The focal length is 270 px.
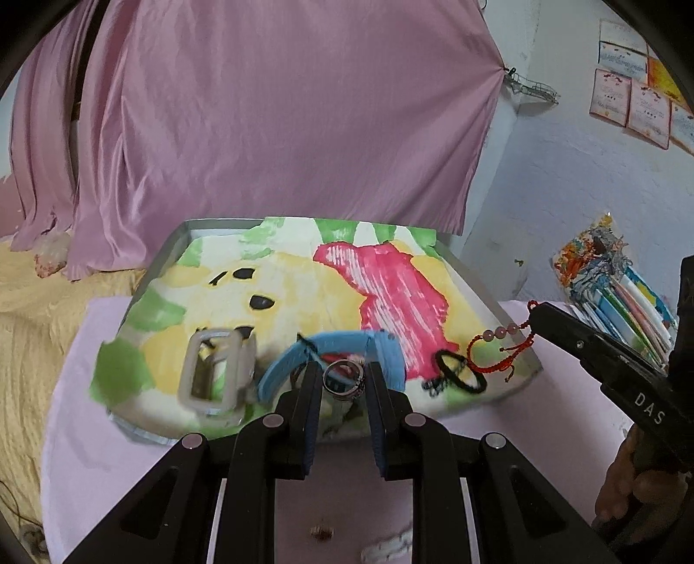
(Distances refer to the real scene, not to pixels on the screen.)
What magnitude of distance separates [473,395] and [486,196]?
135.3cm

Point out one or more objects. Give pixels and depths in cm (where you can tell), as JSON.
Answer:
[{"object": "colourful cartoon cloth", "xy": [390, 295], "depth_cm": 29.3}, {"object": "black hair tie", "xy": [459, 373]}, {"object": "blue-strapped watch", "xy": [391, 355], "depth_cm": 16.6}, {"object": "grey rectangular clip", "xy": [212, 373], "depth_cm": 16.5}, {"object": "pink curtain", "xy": [282, 108], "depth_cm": 66.2}, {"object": "tray", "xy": [217, 222], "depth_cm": 28.1}]

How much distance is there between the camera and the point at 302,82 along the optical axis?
2.044ft

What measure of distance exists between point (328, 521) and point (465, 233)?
58.41 inches

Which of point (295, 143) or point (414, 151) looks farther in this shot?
point (414, 151)

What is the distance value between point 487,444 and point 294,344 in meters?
0.137

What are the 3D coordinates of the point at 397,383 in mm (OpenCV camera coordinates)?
(33, 50, 155)

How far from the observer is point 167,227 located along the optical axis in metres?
0.615

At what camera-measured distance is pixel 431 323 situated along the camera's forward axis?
27.0cm

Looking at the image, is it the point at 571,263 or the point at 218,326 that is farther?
the point at 571,263

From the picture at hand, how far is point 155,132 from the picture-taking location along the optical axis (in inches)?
20.57

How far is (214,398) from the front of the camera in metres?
0.152

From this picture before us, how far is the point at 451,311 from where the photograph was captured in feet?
0.966

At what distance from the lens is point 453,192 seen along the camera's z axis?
1042 mm

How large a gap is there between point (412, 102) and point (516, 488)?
106.4 centimetres

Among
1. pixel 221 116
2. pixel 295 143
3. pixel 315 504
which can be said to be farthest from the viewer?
pixel 295 143

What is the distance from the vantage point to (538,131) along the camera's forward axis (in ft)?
2.660

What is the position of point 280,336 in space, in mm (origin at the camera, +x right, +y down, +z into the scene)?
(-51, 28, 211)
